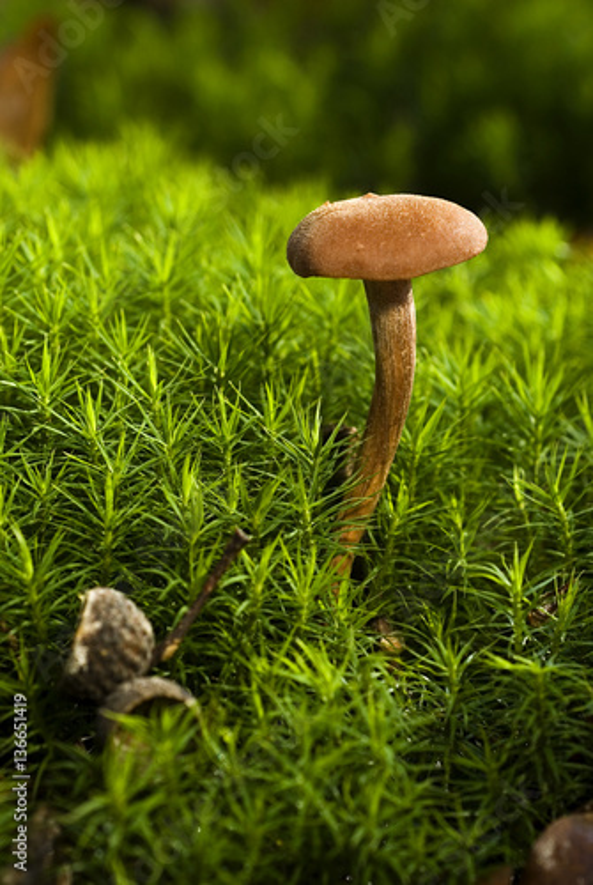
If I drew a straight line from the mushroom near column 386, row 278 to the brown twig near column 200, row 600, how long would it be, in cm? 5.9 cm
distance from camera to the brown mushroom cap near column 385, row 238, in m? 0.216 m
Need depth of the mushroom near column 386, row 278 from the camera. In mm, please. 217 mm
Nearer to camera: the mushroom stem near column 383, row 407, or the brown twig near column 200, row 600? The brown twig
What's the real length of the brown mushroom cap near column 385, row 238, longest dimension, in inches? 1.2 in
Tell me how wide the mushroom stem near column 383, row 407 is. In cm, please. 0.6 cm
